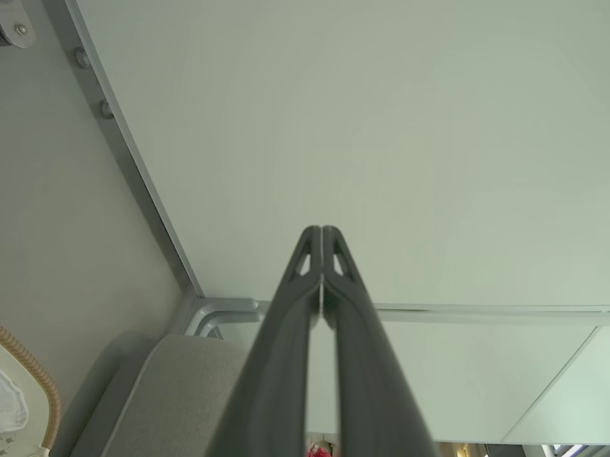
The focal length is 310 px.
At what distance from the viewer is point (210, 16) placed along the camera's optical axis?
46.1 cm

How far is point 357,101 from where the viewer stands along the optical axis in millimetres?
512

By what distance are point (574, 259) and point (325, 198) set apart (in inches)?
21.93

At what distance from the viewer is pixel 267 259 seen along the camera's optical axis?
30.61 inches

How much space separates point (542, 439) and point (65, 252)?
5.514ft

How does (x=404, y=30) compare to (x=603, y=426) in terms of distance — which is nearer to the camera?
(x=404, y=30)

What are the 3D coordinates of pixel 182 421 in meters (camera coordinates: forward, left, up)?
(0.542, 0.212, -0.334)

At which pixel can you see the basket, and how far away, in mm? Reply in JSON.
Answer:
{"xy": [0, 336], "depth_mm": 317}

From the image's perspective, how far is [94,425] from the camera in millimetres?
565

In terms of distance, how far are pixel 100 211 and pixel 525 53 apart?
79.9 cm

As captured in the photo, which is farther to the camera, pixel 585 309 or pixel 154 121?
pixel 585 309

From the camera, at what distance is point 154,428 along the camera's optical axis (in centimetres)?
53.5

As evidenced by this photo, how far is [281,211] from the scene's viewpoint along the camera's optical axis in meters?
0.680

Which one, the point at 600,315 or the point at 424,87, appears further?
the point at 600,315

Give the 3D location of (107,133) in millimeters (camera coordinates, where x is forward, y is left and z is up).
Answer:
(648, 416, 201)

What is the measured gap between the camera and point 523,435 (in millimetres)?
1179

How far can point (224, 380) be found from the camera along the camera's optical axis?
60.1 cm

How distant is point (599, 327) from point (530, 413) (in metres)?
0.518
